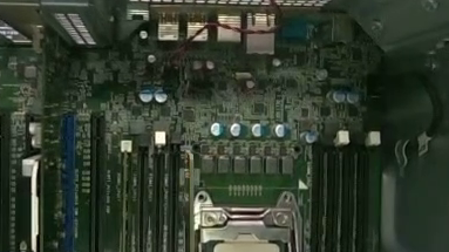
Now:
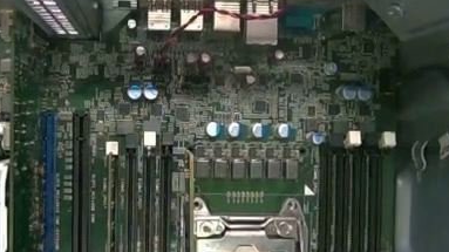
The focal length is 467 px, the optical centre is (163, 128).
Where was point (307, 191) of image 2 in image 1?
[301, 185]
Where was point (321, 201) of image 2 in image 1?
[314, 194]
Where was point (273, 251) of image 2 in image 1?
[271, 239]
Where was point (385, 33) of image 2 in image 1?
[371, 42]
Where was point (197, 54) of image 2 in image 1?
[202, 61]
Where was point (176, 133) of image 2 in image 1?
[183, 132]
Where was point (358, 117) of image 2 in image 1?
[347, 118]
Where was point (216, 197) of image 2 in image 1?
[219, 190]
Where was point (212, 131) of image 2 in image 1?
[216, 131]
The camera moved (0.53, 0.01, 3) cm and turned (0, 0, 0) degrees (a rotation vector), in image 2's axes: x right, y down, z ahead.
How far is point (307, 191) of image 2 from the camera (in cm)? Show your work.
Match in image 1: (301, 185)
Lens distortion: small
Without the rotation = (301, 185) rotated by (0, 0, 0) degrees = (301, 185)
Shift in x = 301 - 307 = -6 px, too small to triangulate
Estimated depth ~ 27.6 cm
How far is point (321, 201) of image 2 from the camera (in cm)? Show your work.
Match in image 1: (314, 194)
Lens distortion: small
Without the rotation = (314, 194) rotated by (0, 0, 0) degrees = (314, 194)
Shift in x = 314 - 321 = -7 px, too small to triangulate
Estimated depth ~ 27.5 cm
